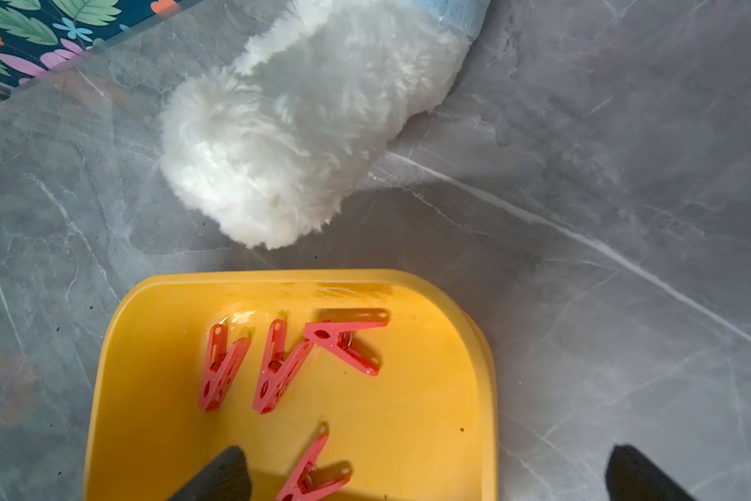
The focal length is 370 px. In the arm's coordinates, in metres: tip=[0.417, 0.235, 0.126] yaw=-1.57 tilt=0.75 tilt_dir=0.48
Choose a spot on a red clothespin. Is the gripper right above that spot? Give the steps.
Red clothespin: at (298, 494)
Spot straight below the gripper: (501, 400)
Gap right in the image ~ -0.121 m
Gap up in the image ~ -0.058 m
Image right, in the arm's axes = (cos(yaw), sin(yaw)) = (cos(-1.57), sin(-1.57)) = (0.001, -1.000)
Image up, in the arm's axes = (-sin(yaw), cos(yaw)) = (1.000, 0.001)
Move = gap right * image right + gap up * image up = -0.121 * (0.001, -1.000) + (-0.058) * (1.000, 0.001) = (-0.058, 0.121) m
Goal = tip + move = (0.417, 0.235) + (-0.058, 0.121) = (0.359, 0.356) m
Distance to move = sqrt((-0.058)**2 + 0.121**2) = 0.134 m
Lined up (within 0.02 m)? 0.134 >= 0.02, so no
